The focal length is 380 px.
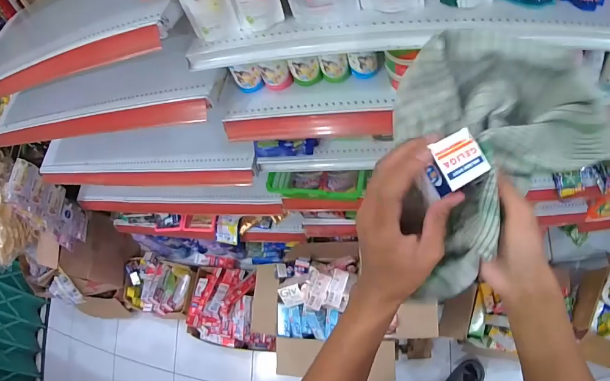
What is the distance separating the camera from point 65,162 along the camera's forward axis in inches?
42.28

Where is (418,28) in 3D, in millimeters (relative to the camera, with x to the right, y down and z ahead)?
(144, -213, 445)

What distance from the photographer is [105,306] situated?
1659 millimetres

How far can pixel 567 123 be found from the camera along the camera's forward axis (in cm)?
27.0

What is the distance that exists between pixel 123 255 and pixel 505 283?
1.66m

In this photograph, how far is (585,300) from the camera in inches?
38.66

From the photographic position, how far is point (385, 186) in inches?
10.35

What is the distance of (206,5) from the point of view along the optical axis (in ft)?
1.63

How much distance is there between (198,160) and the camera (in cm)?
88.0

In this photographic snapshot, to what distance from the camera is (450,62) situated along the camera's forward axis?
11.52 inches

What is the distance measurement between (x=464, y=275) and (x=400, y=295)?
6.2cm

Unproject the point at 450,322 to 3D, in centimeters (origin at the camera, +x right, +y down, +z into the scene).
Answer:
(48.0, 46.7, 116.9)

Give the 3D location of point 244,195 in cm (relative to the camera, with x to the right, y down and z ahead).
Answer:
(-15.1, 1.4, 93.7)

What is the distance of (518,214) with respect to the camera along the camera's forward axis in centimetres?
26.6

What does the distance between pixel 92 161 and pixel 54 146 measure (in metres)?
0.29
